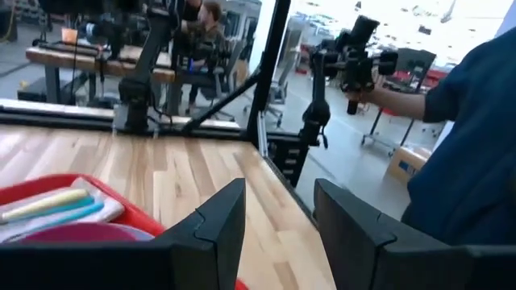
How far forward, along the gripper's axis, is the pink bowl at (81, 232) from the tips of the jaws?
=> 16.8 centimeters or so.
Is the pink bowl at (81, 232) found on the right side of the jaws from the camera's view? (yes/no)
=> No
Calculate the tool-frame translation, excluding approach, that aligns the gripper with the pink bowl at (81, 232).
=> It's 23.0 centimeters left and 15.2 centimeters down in the gripper's frame.
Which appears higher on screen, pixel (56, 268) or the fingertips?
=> The fingertips are higher in the image.
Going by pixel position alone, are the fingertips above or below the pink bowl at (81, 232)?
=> In the picture, the fingertips are above the pink bowl at (81, 232).
